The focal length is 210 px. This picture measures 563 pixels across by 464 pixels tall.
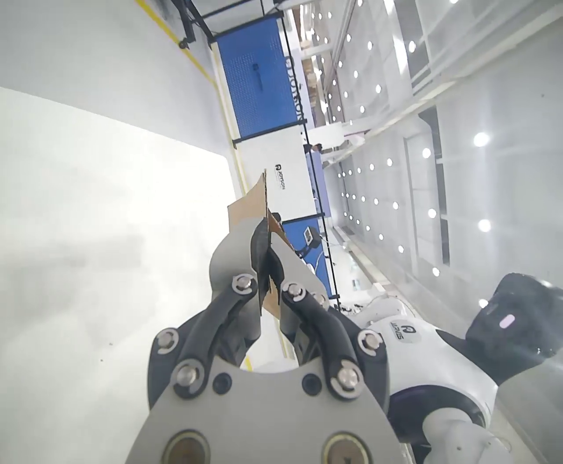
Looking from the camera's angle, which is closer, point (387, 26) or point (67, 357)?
point (67, 357)

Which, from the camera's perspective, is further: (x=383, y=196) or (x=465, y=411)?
(x=383, y=196)

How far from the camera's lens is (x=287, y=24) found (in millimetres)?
3022

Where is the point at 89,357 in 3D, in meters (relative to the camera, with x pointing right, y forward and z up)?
(-0.232, 0.254, -0.158)

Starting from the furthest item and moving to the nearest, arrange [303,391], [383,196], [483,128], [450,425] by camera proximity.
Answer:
[383,196] > [483,128] > [450,425] > [303,391]

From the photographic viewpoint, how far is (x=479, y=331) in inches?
19.31

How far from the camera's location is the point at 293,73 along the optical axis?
3013 mm

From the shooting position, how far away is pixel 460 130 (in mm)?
3938

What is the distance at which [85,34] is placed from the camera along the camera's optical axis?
97.2 centimetres

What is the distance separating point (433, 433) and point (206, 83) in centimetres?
349.2

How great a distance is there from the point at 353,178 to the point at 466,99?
445.4 cm

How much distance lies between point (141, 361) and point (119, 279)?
0.463 feet

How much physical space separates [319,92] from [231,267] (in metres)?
8.766

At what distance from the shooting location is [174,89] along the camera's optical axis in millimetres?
1820

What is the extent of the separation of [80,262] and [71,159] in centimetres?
14.3

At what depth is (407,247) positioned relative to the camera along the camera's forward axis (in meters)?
6.165

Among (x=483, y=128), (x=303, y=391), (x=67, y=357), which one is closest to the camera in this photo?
(x=303, y=391)

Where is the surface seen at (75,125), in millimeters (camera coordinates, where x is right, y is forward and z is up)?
(-279, 282, 159)

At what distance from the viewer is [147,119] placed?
1.403 meters

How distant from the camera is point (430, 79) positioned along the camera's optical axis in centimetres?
369.5

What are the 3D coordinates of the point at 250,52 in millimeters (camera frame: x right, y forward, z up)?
(-278, 3036, 2764)

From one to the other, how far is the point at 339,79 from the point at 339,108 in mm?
948
